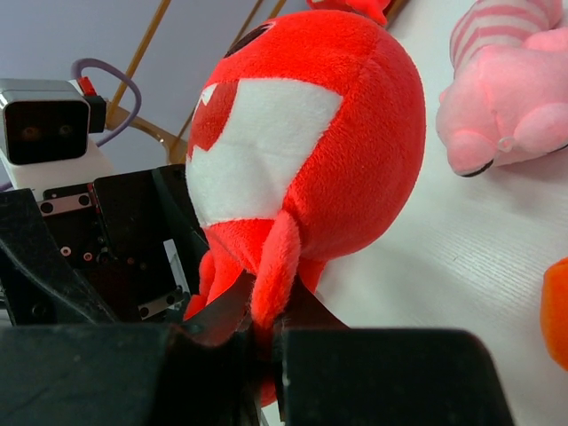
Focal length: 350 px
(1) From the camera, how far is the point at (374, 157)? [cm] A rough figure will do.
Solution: 11 centimetres.
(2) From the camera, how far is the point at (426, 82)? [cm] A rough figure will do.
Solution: 44 centimetres.
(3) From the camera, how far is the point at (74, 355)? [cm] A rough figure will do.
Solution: 3 centimetres.
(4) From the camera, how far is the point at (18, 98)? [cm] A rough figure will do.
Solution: 18 centimetres.
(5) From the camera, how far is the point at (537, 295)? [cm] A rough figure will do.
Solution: 26 centimetres.
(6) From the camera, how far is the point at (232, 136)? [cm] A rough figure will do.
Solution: 12 centimetres.
